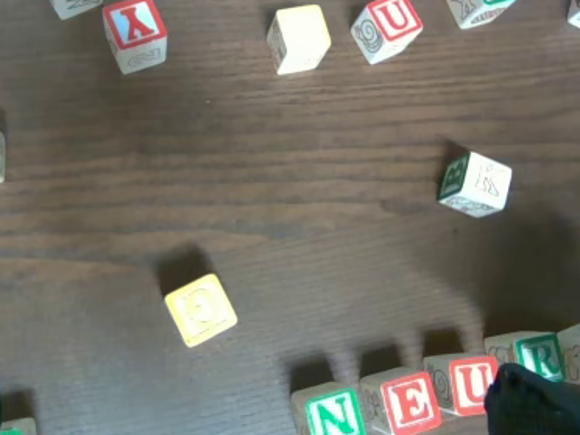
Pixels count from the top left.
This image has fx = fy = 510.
Input: Please report the distance between the lens and the yellow cube at 198,309. In cm, please. Number only.
Output: 26.6
Input: Which sits further from the lens, pixel 170,181 or pixel 14,398?
Output: pixel 170,181
Input: Pick the nearer of pixel 463,97 and pixel 206,130.
Output: pixel 206,130
Input: nearer the camera? pixel 399,265 or pixel 11,192
Output: pixel 11,192
